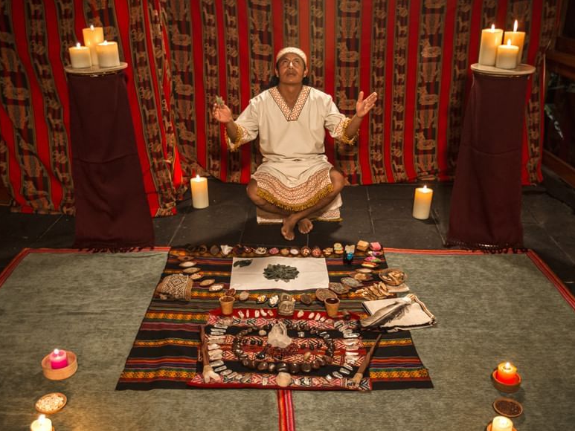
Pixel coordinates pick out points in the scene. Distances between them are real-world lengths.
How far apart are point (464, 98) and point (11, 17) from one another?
310 centimetres

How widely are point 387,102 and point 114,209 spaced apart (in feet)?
7.05

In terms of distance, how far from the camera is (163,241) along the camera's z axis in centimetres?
362

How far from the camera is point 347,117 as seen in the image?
385cm

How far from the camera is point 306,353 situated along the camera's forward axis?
8.27 ft

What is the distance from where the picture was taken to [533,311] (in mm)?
2876

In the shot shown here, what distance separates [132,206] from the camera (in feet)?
11.3

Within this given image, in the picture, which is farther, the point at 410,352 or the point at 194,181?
the point at 194,181

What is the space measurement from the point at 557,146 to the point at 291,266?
8.27 ft

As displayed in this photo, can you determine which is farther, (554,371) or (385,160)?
(385,160)

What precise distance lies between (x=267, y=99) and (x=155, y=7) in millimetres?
913

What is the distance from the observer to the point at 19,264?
3.32 m

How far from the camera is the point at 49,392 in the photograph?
7.73ft

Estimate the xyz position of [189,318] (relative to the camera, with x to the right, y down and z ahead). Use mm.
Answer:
(-472, 496, 2823)

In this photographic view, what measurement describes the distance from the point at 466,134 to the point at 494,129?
167 mm

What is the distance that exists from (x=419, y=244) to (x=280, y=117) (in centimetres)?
119

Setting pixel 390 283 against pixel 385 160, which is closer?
pixel 390 283

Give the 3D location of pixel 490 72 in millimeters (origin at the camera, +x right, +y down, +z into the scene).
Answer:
(1056, -743, 3064)

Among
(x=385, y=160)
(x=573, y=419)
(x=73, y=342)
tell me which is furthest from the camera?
(x=385, y=160)

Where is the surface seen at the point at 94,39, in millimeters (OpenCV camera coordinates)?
(-1009, -924, 3135)

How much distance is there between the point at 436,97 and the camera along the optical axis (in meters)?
4.40

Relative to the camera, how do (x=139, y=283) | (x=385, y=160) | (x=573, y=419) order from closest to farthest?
1. (x=573, y=419)
2. (x=139, y=283)
3. (x=385, y=160)

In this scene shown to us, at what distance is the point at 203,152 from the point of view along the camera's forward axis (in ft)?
14.9
